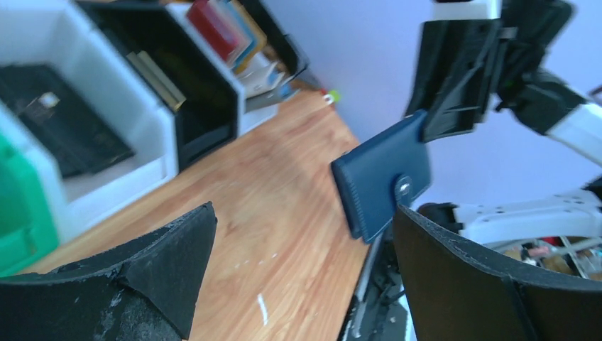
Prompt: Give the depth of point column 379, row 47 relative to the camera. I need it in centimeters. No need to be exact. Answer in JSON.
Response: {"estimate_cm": 75}

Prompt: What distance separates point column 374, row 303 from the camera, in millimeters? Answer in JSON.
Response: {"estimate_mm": 497}

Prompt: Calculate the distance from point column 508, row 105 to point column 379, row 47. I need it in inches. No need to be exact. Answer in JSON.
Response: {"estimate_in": 17}

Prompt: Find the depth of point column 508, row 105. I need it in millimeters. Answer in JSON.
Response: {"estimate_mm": 374}

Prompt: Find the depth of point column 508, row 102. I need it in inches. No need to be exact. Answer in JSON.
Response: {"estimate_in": 15}

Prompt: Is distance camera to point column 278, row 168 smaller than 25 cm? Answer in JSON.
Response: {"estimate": false}

